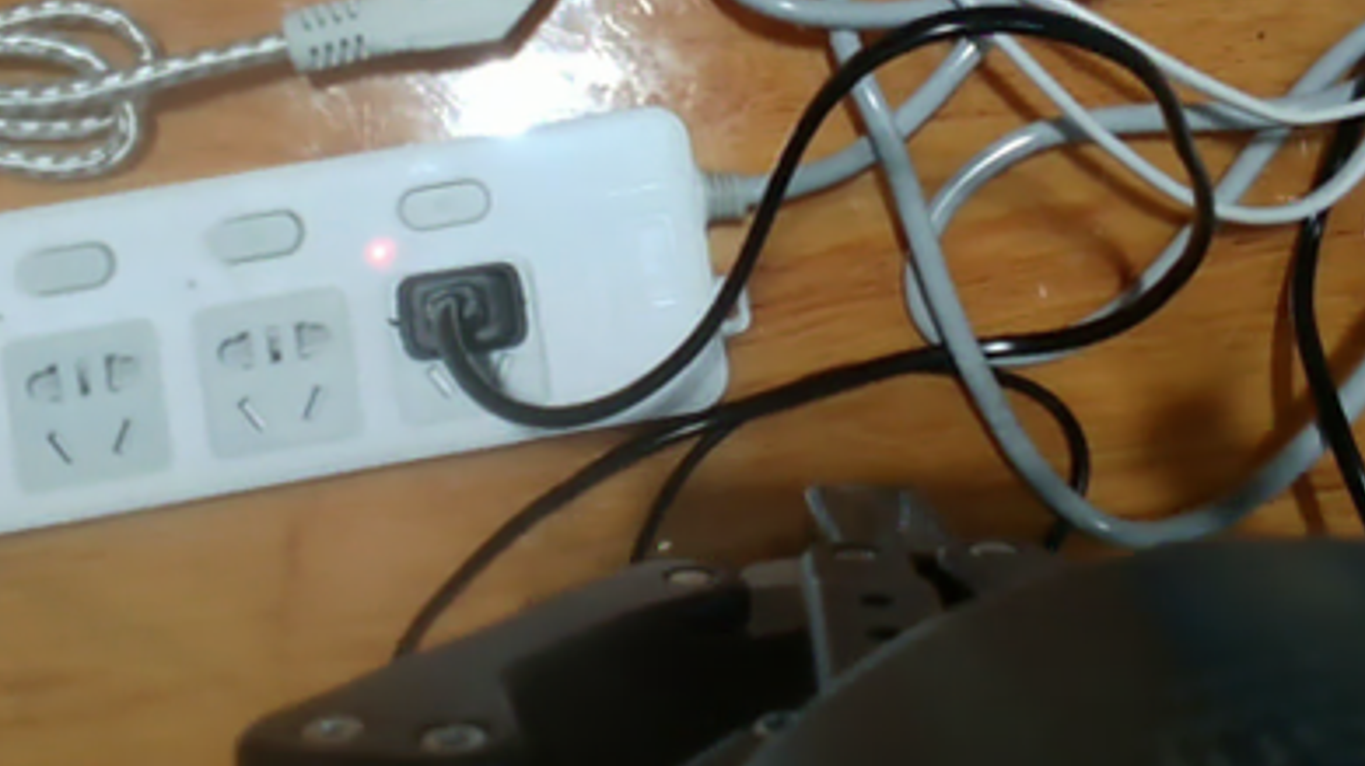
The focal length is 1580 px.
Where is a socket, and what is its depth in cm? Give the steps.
Location: (281, 396)
Edges: (203, 385), (355, 360)
Size in the image = √((355 - 203)² + (385 - 360)²) = 154 px
True size ≈ 3.4 cm
Distance from the camera = focal length · true size / size in the image = 1580 · 3.4 / 154 = 34.9 cm
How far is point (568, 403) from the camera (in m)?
0.352
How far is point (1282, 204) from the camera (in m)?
0.369
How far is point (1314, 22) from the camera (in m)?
0.390
